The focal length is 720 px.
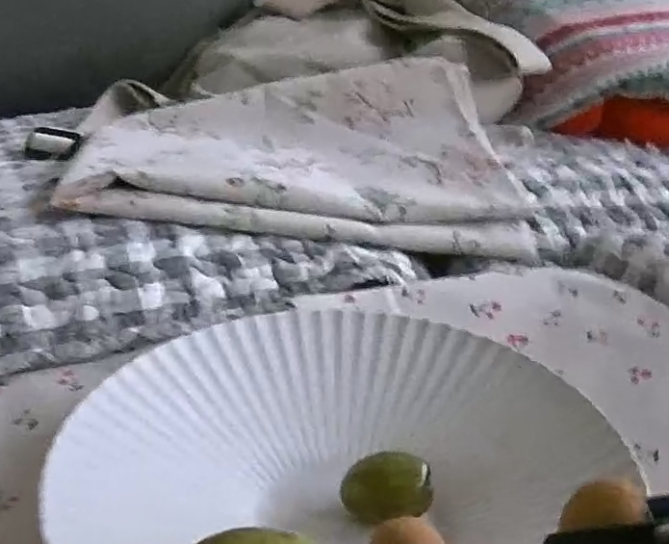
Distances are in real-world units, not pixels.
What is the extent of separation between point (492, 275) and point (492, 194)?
0.076m

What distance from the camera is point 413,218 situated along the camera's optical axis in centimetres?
46.3

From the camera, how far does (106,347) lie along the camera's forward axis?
355mm

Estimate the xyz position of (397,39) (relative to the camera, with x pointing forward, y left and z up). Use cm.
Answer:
(69.2, -6.5, 23.4)

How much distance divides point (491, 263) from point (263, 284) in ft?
0.498

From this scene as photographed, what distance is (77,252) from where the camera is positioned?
0.390m

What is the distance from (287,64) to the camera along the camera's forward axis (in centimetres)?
65.9

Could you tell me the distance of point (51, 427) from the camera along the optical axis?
0.308 m

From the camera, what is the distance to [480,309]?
0.405 meters

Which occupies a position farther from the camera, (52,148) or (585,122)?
(585,122)

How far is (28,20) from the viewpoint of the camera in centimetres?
75.8

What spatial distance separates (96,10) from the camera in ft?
2.571

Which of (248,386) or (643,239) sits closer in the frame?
(248,386)

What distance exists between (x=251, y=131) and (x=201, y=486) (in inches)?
14.41

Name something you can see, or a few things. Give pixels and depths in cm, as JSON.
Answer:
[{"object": "white ribbed plate", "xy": [230, 401], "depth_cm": 30.1}, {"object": "striped pillow", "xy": [606, 7], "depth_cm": 62.6}, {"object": "green fruit", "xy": [385, 485], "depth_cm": 25.6}]

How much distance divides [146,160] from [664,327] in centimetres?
34.5

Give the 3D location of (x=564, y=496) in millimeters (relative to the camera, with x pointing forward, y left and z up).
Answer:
(253, -89, -81)
